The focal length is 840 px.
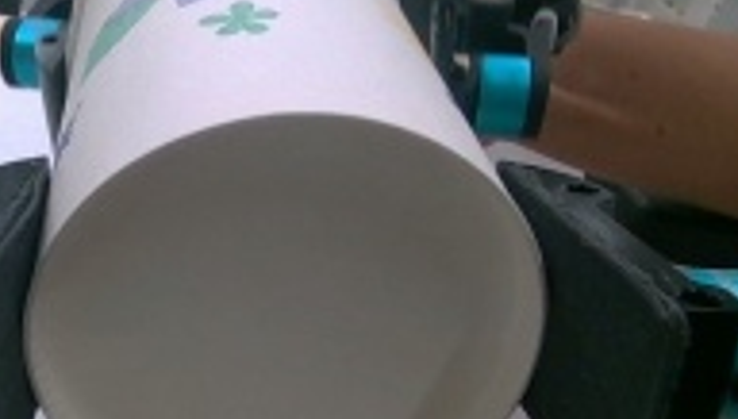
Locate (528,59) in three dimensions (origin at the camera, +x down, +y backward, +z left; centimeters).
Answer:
(-2.8, -16.3, -2.8)

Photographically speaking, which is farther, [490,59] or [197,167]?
[490,59]

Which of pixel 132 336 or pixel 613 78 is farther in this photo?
pixel 613 78

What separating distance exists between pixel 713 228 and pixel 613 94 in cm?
8.2

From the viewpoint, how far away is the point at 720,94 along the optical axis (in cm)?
32.3

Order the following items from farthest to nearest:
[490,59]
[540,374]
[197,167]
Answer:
[490,59], [540,374], [197,167]

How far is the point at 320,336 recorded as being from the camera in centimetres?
8.2

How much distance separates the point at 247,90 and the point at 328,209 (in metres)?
0.01

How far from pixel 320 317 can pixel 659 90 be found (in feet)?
0.88

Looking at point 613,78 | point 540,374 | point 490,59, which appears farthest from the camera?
point 613,78

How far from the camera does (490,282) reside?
0.08 m

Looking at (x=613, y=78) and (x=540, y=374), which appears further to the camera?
(x=613, y=78)

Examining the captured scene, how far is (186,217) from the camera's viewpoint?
0.241 ft

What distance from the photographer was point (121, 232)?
0.07m

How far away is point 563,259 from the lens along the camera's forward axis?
8.6cm

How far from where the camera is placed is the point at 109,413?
8.1cm

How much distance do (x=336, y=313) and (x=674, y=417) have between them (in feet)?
0.10

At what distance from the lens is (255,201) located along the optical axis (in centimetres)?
7.4

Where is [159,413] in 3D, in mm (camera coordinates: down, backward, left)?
(21, -82, 21)

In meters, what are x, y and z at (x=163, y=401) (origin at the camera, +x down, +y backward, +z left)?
(0.019, -0.081, 0.020)

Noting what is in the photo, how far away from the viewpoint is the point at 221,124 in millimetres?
70

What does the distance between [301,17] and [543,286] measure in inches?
1.43
